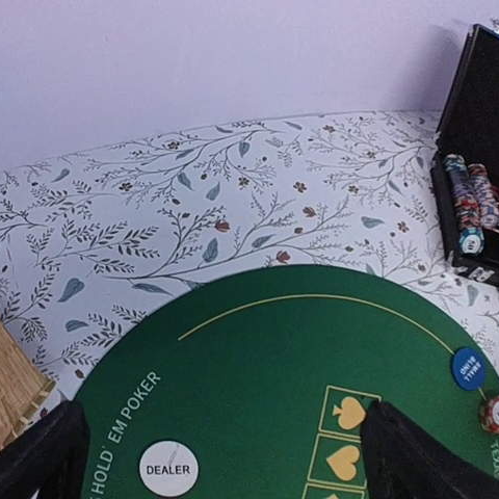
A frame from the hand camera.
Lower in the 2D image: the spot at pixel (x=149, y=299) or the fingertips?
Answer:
the fingertips
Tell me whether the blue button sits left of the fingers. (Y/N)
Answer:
N
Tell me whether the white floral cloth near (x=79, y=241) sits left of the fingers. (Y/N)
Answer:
Y
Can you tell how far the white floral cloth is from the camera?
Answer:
14.3 inches
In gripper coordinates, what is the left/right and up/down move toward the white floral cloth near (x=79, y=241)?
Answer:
left by 6.2 inches and down by 2.6 inches
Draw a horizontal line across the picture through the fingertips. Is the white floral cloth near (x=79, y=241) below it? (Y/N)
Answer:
N
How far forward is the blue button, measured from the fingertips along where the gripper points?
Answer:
6.2 inches
